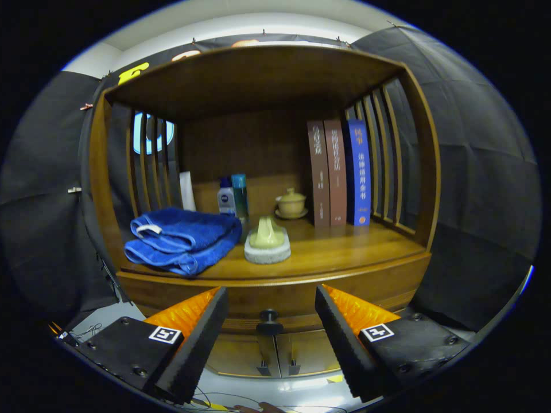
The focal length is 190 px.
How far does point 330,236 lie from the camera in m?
0.350

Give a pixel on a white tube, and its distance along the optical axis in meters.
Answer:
(186, 191), 0.474 meters

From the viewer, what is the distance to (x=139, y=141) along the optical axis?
0.322m

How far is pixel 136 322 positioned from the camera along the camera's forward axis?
2.24 inches

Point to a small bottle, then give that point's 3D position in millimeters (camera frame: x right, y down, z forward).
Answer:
(226, 197), at (-135, -31, 507)

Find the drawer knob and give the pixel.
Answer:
(268, 322)

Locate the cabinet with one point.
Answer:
(99, 172)

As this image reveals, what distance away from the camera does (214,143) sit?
20.83 inches

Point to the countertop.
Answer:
(354, 252)

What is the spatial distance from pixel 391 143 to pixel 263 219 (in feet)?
1.010

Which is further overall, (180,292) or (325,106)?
(325,106)

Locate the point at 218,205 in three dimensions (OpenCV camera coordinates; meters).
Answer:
(-0.162, -0.006, 0.523)

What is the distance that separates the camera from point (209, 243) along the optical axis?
0.279 metres

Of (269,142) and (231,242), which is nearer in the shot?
(231,242)

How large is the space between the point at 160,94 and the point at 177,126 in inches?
9.57

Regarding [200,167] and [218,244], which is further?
[200,167]

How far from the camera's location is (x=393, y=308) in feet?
0.762

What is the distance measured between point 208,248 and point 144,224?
5.53 inches

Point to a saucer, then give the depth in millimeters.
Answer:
[292,216], 476 millimeters

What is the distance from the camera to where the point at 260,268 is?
0.828ft

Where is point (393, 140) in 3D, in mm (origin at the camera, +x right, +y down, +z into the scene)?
(234, -154, 298)

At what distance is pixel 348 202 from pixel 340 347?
0.377 meters

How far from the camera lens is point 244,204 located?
0.495 meters
